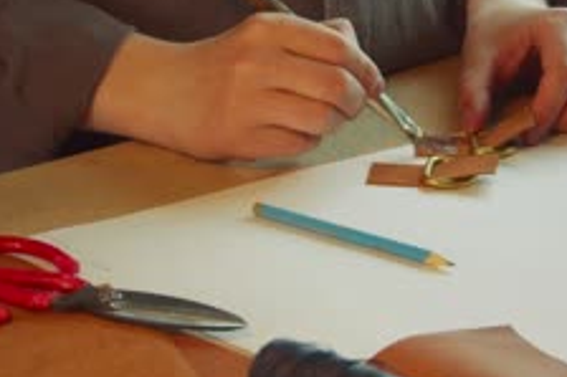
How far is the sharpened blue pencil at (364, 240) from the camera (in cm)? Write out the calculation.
Opposite edges: (252, 207), (452, 265)
True span across the view: about 11.2 cm
Span in the image = sqrt((452 - 252)^2 + (265 - 207)^2) = 208 px
Focal length: about 1650 px
Distance = focal length * true span / span in the image = 1650 * 11.2 / 208 = 88.8 cm
